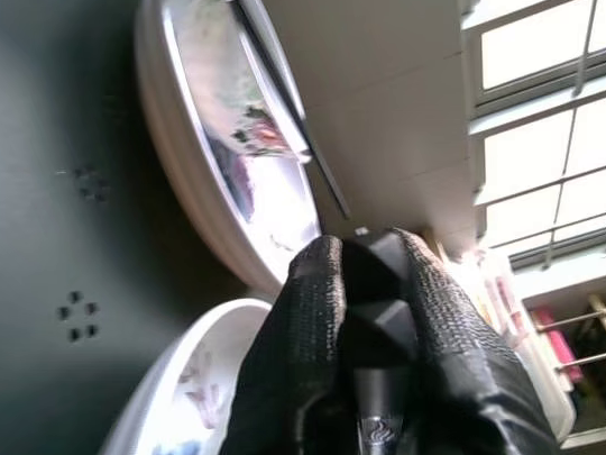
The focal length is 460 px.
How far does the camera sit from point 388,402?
0.212 feet

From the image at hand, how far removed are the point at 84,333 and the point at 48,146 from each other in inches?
2.54

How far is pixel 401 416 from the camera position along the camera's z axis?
0.066m

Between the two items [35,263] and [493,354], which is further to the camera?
[35,263]

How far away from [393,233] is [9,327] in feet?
0.332

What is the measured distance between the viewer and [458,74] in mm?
602

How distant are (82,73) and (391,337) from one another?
6.90 inches

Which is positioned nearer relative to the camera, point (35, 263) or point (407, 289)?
point (407, 289)

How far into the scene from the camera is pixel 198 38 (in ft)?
0.744

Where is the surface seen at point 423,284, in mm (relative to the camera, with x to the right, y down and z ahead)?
(19, 9, 72)

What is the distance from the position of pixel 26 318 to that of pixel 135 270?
0.176 feet

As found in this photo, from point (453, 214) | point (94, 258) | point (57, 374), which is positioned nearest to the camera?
point (57, 374)

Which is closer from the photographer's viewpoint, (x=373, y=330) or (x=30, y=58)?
(x=373, y=330)

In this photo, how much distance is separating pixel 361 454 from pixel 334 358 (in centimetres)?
1.9

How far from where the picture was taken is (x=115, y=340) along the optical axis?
15.4 centimetres

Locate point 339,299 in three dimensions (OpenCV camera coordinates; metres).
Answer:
(0.006, 0.011, 0.070)

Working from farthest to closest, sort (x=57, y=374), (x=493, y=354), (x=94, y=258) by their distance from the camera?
(x=94, y=258)
(x=57, y=374)
(x=493, y=354)

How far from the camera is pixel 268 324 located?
0.070 meters

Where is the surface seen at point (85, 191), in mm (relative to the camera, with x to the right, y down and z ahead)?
(-78, -13, 166)

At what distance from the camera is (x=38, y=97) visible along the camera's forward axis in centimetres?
15.9

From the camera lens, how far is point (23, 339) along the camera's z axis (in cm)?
12.2

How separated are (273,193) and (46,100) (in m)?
0.178

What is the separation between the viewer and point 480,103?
2.592 feet
